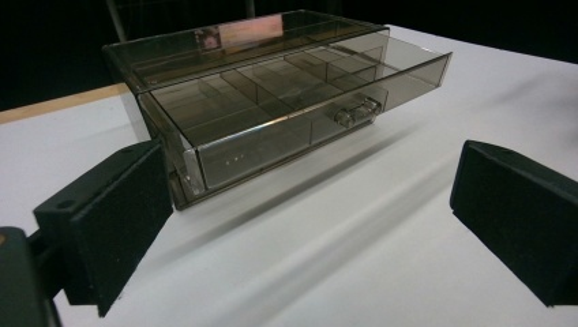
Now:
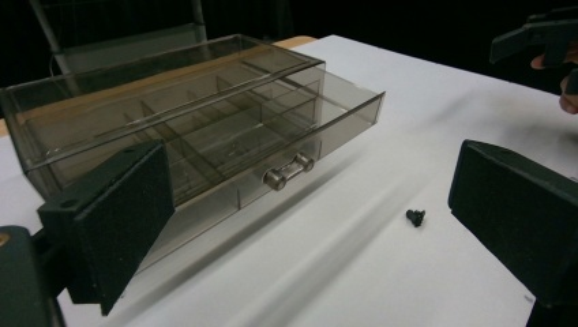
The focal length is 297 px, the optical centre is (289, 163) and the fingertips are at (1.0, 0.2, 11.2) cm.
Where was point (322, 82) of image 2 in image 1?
[385, 48]
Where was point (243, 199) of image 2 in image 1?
[315, 135]
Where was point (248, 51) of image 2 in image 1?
[311, 24]
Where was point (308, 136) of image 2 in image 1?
[377, 83]
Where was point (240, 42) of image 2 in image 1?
[303, 16]
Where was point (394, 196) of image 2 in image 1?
[454, 164]
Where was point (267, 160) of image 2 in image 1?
[339, 98]
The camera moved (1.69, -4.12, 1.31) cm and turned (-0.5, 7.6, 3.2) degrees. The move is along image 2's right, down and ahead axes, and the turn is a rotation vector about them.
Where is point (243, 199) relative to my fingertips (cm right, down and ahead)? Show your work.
Match in image 1: (315, 135)
Lens distortion: small
Without the rotation = (315, 135) rotated by (0.5, -7.6, -3.2) degrees = (274, 132)
Shift in y = 132 - 199 = -67 px
Pixels from centre = 132 - 163 = -31 px
Depth = (focal length * move down - pixels from centre * move ahead) / shift = (297 * (-4.12) - (-31) * 1.31) / (-67) = (-1223.64 - (-40.61)) / (-67) = -1183.03 / (-67) = 17.7 cm
Right of the camera = (x - centre x) * depth / focal length = (243 - 289) * 17.7 / 297 = -2.7 cm
Down from the camera = (y - centre y) * depth / focal length = (199 - 163) * 17.7 / 297 = 2.1 cm
From the fingertips = (right, down, depth) - fingertips = (-2.7, 2.1, 17.7) - (1.0, 0.2, 11.2) = (-3.7, 1.9, 6.5) cm
If I closed now, would that point be between the fingertips? no
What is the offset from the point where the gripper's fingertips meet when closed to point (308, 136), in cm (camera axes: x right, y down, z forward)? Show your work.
Match in image 1: (377, 83)
Lens distortion: small
Without the rotation = (377, 83) rotated by (0.5, -7.6, -3.2) degrees = (331, 79)
Shift in y = 79 - 136 = -57 px
Pixels from centre = 79 - 163 = -84 px
Depth = (focal length * move down - pixels from centre * move ahead) / shift = (297 * (-4.12) - (-84) * 1.31) / (-57) = (-1223.64 - (-110.04)) / (-57) = -1113.6 / (-57) = 19.5 cm
Right of the camera = (x - centre x) * depth / focal length = (308 - 289) * 19.5 / 297 = 1.2 cm
Down from the camera = (y - centre y) * depth / focal length = (136 - 163) * 19.5 / 297 = -1.8 cm
From the fingertips = (right, down, depth) - fingertips = (1.2, -1.8, 19.5) - (1.0, 0.2, 11.2) = (0.2, -2.0, 8.3) cm
If I closed now, would that point be between the fingertips? no
